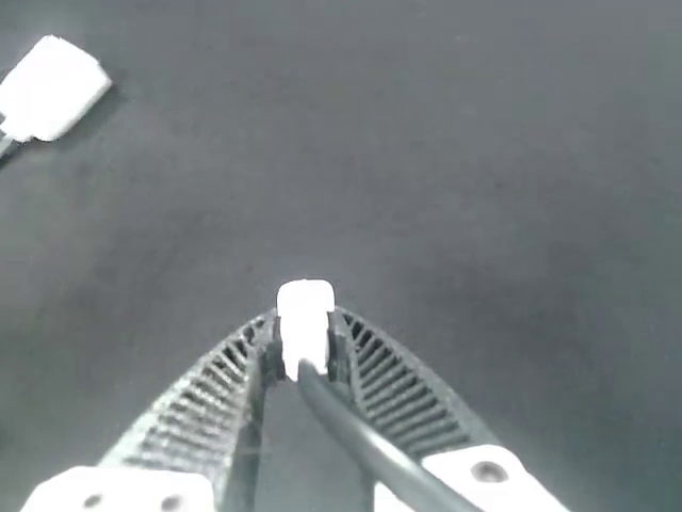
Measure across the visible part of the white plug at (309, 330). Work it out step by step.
Actual span ~ 1.2 cm
Opposite edges: (279, 330), (327, 330)
Span in the image = 327 - 279 = 48 px
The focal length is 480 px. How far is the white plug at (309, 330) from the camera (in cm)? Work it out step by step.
Depth = focal length * actual span / span in the image = 480 * 1.2 / 48 = 12.0 cm
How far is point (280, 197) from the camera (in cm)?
24.8
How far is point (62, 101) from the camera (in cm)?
25.5
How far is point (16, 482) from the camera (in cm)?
20.2
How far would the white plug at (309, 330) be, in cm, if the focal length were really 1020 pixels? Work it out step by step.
Depth = focal length * actual span / span in the image = 1020 * 1.2 / 48 = 25.5 cm
